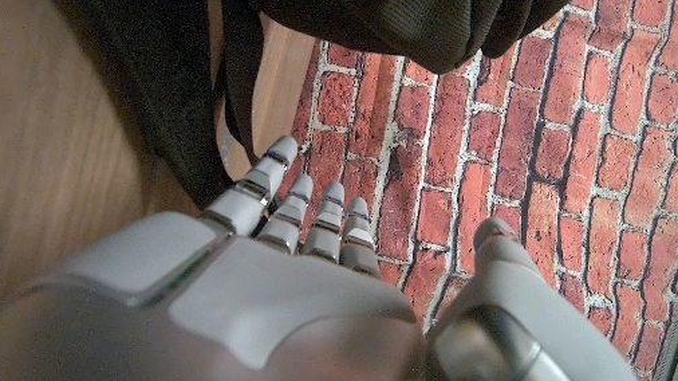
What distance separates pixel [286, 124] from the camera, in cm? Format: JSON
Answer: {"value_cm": 45.5}
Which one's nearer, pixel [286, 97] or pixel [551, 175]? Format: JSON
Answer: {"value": "pixel [286, 97]"}
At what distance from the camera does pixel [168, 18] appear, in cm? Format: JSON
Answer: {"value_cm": 12.9}
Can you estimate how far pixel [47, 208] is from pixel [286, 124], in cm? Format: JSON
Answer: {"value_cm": 35.1}
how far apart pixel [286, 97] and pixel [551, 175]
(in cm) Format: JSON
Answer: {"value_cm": 48.2}
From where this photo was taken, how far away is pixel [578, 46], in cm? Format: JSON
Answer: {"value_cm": 50.8}
